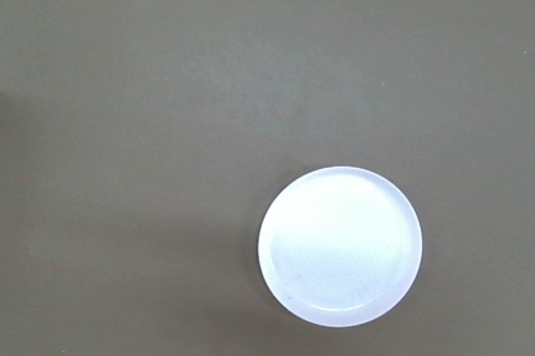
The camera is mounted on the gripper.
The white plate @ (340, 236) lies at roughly 57.0 cm from the camera.
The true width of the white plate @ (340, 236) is 18.4 cm.
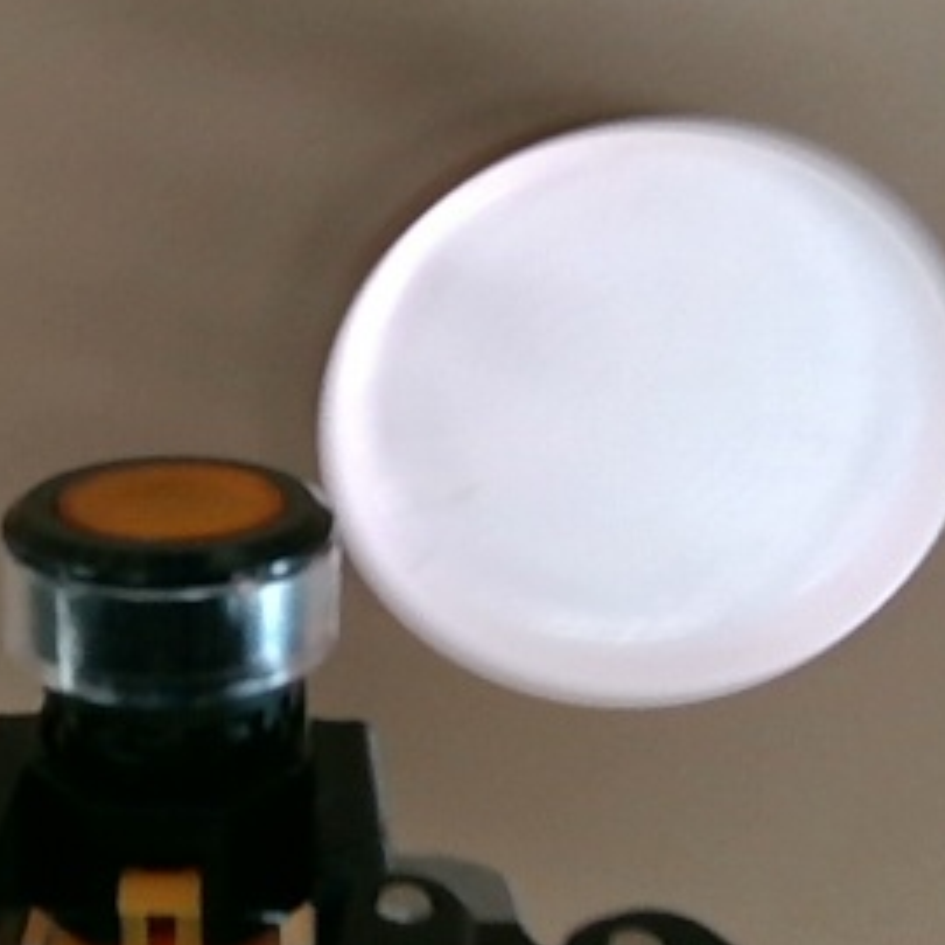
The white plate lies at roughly 40.1 cm from the camera.
